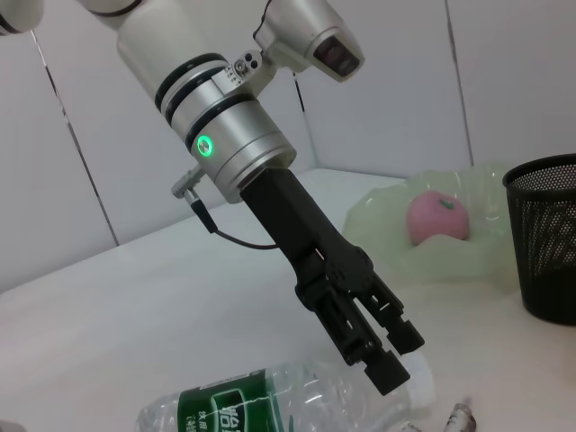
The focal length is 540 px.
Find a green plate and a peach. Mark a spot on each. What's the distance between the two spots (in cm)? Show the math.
Green plate: at (378, 226), depth ≈ 59.3 cm
Peach: at (438, 217), depth ≈ 54.9 cm
Gap in the image plane ≈ 5.4 cm
Depth gap = 59.3 - 54.9 = 4.4 cm
Straight-line distance = √(gap in the image plane² + depth gap²) = √(5.4² + 4.4²) = 7.0 cm
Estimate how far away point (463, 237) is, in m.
0.556
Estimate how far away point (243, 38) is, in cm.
96.4
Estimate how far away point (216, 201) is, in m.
1.005
